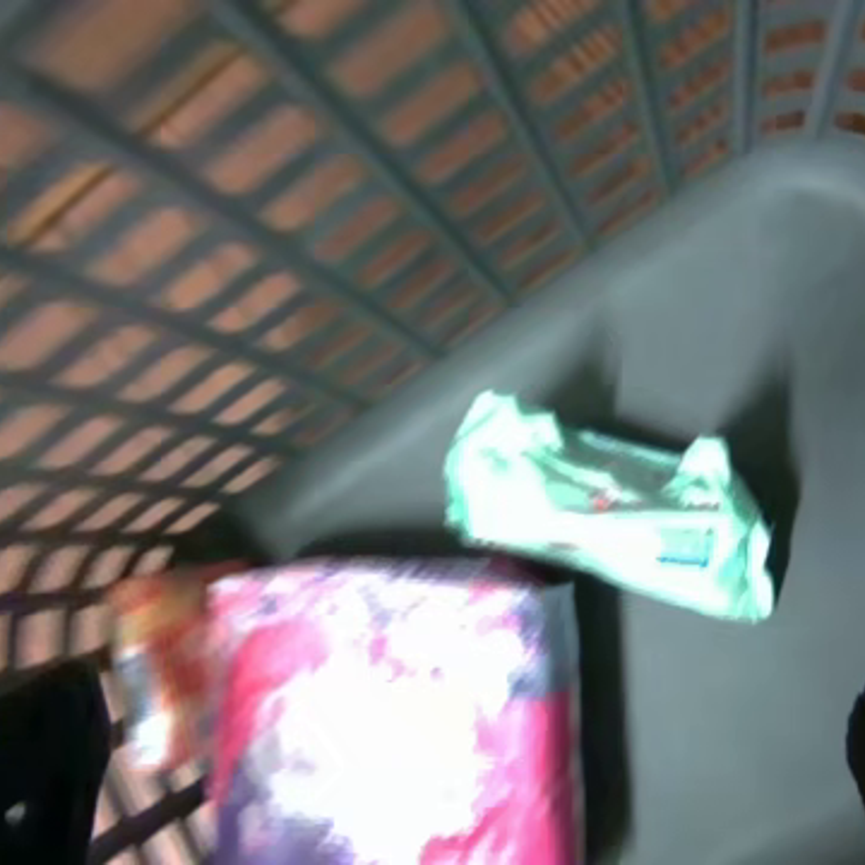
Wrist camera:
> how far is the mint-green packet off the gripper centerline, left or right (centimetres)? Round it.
right by 4 cm
